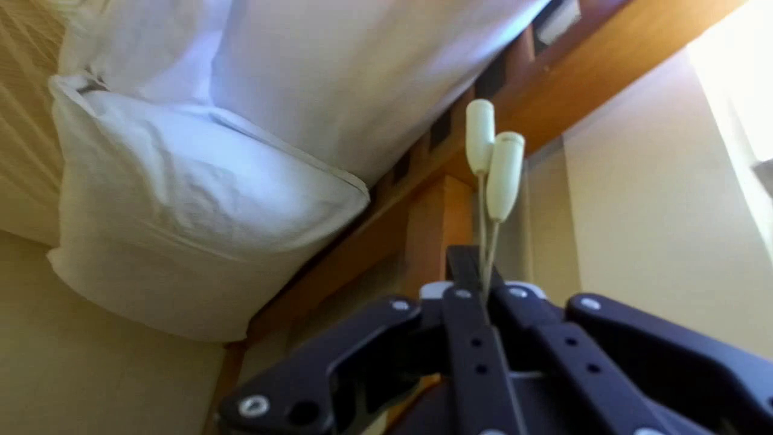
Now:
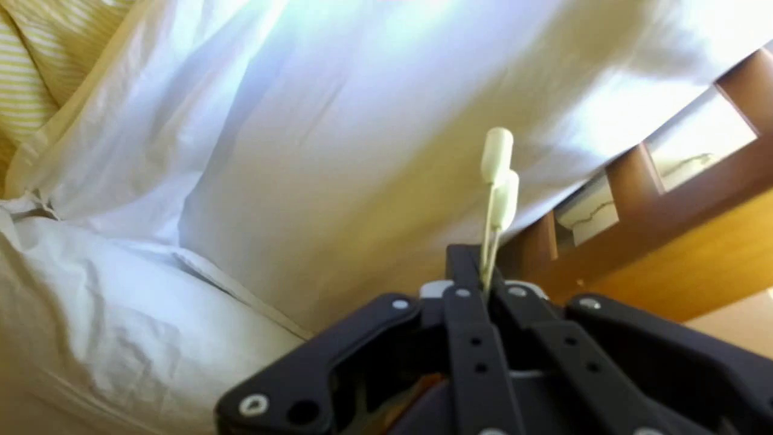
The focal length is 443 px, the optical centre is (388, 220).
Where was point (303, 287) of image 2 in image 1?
[325, 127]
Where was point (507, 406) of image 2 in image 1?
on the gripper
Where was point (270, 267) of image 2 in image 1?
[295, 113]
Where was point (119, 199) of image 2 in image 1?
[159, 66]
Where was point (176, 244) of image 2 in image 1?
[210, 104]
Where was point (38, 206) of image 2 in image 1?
[91, 82]
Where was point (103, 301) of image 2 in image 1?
[170, 155]
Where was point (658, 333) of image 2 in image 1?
on the gripper
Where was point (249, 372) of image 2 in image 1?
[294, 202]
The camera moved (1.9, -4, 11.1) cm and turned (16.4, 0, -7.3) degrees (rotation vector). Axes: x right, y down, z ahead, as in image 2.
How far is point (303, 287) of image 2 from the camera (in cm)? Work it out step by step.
Match in image 1: (325, 127)
Lens distortion: small
With the camera's turn undone = (325, 127) rotated by (-16.4, 0, 7.3) degrees = (330, 248)
Disparity in y = 248 - 287 = -39 px
Pixels from centre = 248 - 220 = 28 px
Depth = (focal length × move down - pixels from centre × move ahead) / disparity = (443 × (-4) - 28 × 11.1) / (-39) = (-1772 - 310.8) / (-39) = -2082.8 / (-39) = 53.4 cm
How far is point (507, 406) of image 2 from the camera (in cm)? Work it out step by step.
Match in image 1: it moves with the camera, so can't triangulate
Depth ≈ 7.6 cm
